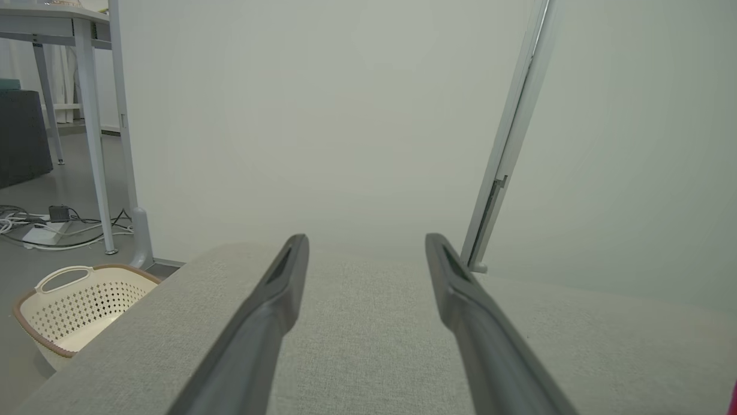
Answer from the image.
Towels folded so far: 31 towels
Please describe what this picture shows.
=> The picture shows two gripper fingers above a fabric-like surface in front of pale panels, with a perforated basket, cables and a table visible on the left.
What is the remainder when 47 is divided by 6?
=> Five
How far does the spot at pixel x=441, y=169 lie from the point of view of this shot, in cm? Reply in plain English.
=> 79.3 centimeters from the camera.
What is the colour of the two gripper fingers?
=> Dark grey
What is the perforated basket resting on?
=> The perforated basket is resting on the floor.
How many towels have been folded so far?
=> So far, 31 towels have been folded.
